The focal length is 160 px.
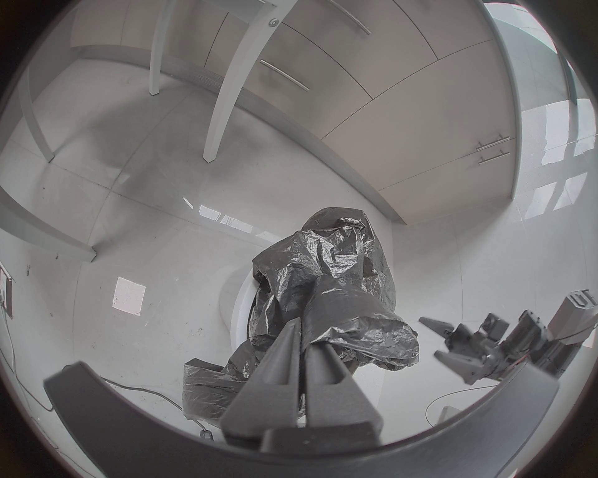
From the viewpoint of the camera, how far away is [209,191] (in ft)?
1.204

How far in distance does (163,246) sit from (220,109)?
30.2cm

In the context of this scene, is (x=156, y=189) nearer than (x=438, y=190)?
Yes

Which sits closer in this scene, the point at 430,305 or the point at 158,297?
the point at 158,297

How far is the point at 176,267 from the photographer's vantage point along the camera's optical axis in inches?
11.62

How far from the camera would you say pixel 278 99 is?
1.276 feet

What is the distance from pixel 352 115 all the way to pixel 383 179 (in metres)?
0.323

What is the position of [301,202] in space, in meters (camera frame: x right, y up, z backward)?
(0.006, 0.129, -0.552)

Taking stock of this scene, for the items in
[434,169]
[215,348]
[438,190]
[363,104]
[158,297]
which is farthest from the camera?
[438,190]

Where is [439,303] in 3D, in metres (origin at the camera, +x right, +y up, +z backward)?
(0.730, -0.333, -0.643)

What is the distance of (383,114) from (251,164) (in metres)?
0.434

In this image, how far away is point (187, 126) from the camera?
342mm

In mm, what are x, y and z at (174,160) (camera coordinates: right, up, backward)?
(-316, 202, -317)

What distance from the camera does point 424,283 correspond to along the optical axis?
0.748m

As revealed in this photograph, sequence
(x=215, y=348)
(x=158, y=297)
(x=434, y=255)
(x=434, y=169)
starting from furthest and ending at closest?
1. (x=434, y=255)
2. (x=434, y=169)
3. (x=215, y=348)
4. (x=158, y=297)

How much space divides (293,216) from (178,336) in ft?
1.481

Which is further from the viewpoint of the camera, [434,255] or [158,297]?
[434,255]

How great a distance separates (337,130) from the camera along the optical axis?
469 millimetres

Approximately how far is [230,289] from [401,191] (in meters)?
0.800

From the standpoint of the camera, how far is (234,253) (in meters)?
0.384

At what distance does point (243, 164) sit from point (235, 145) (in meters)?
0.072

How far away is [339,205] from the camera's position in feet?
2.258

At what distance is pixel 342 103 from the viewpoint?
373 mm
